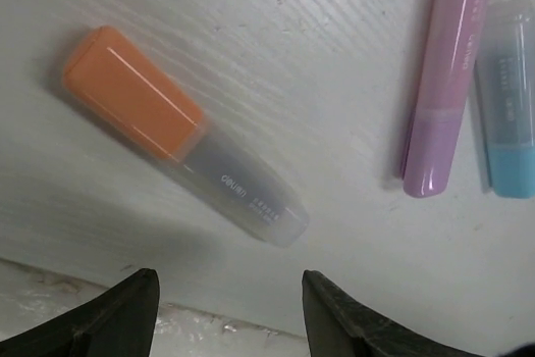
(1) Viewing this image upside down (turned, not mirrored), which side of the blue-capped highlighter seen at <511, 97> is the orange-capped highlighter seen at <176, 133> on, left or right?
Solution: Right.
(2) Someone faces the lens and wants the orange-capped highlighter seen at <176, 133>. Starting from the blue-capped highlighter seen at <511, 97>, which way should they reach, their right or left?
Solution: Right.
